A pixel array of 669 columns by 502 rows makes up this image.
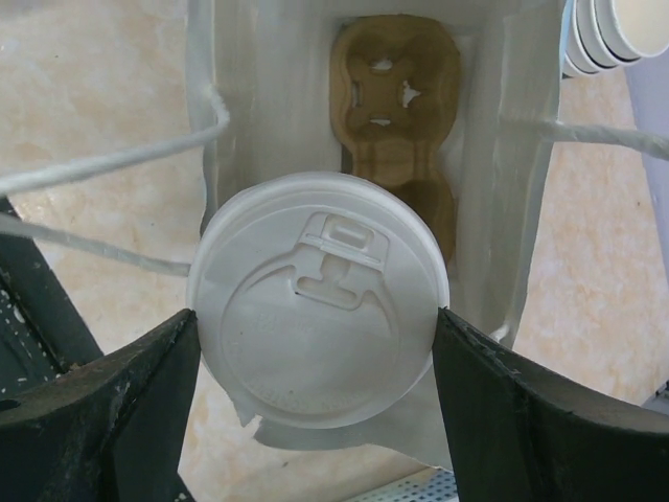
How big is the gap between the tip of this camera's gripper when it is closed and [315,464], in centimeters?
37.0

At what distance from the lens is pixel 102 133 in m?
0.35

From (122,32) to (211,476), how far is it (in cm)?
39.1

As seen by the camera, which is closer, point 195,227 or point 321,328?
point 321,328

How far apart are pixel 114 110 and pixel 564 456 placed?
0.38m

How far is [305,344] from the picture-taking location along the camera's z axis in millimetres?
144

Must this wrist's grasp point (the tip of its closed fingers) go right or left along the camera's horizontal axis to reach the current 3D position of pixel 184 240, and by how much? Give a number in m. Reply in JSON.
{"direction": "left", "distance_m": 0.124}

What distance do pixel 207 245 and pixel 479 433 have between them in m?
0.09

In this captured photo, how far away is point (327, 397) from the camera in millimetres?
148

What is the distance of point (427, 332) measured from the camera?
141mm

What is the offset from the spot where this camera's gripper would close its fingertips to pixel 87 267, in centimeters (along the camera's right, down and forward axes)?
(-19.3, -0.9, 20.9)

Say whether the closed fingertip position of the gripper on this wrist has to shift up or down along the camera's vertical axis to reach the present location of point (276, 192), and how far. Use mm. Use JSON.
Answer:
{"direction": "up", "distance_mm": 38}

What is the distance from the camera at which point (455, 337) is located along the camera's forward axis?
0.398ft

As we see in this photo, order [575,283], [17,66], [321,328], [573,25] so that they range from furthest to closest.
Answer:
[575,283], [573,25], [17,66], [321,328]

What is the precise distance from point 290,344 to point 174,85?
307mm

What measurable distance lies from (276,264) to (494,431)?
0.243 ft

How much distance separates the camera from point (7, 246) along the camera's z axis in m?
0.34

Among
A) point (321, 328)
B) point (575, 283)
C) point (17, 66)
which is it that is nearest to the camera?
point (321, 328)

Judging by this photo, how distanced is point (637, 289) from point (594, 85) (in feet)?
0.99

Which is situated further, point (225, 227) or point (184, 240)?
point (184, 240)

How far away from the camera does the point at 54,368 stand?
35.5 cm

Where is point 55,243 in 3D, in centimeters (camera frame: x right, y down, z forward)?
(-21.7, -0.6, 34.7)

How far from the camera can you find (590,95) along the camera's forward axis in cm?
58.0

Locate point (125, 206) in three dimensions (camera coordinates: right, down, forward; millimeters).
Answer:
(-170, -36, 366)

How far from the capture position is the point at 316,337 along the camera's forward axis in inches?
5.62

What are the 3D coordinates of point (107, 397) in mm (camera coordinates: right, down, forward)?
(-40, 26, 79)

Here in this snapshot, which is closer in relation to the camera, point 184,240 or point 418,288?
point 418,288
